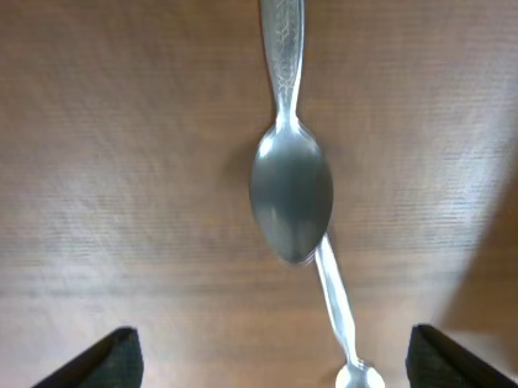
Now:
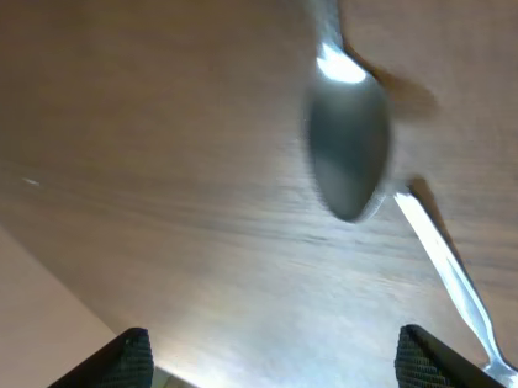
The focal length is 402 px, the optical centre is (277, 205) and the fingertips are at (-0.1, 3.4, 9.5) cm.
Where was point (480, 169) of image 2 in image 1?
[374, 210]
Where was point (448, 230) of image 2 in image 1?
[340, 260]
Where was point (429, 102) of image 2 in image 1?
[353, 165]
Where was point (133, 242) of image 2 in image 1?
out of view
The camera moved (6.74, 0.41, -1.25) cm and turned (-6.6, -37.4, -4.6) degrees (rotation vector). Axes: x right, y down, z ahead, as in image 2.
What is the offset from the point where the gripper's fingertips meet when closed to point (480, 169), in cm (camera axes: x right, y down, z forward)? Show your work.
Same point in image 1: (374, 210)
Lens distortion: small
Without the rotation = (374, 210) rotated by (6.6, 37.4, 4.6) degrees = (776, 178)
Shift in x = 776 − 480 = 296 px
Pixels from centre = 776 − 277 = 499 px
Depth = (focal length × move right − pixels from centre × move ahead) / shift = (402 × 6.74 − 499 × (-1.25)) / 296 = (2709.48 − (-623.75)) / 296 = 3333.23 / 296 = 11.3 cm
Right of the camera = (x − centre x) × depth / focal length = (480 − 277) × 11.3 / 402 = 5.7 cm
Down from the camera = (y − centre y) × depth / focal length = (169 − 205) × 11.3 / 402 = -1.0 cm
From the fingertips = (right, down, depth) − fingertips = (5.7, -1.0, 11.3) − (-0.1, 3.4, 9.5) = (5.8, -4.4, 1.8) cm
Is that point where the fingertips would close? no
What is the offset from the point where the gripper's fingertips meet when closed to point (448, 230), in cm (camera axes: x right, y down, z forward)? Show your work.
Same point in image 1: (340, 260)
Lens distortion: small
Without the rotation = (340, 260) rotated by (6.6, 37.4, 4.6) degrees = (688, 245)
Shift in x = 688 − 448 = 240 px
Pixels from centre = 688 − 277 = 411 px
Depth = (focal length × move right − pixels from centre × move ahead) / shift = (402 × 6.74 − 411 × (-1.25)) / 240 = (2709.48 − (-513.75)) / 240 = 3223.23 / 240 = 13.4 cm
Right of the camera = (x − centre x) × depth / focal length = (448 − 277) × 13.4 / 402 = 5.7 cm
Down from the camera = (y − centre y) × depth / focal length = (230 − 205) × 13.4 / 402 = 0.8 cm
From the fingertips = (right, down, depth) − fingertips = (5.7, 0.8, 13.4) − (-0.1, 3.4, 9.5) = (5.8, -2.6, 3.9) cm
Is that point where the fingertips would close? no
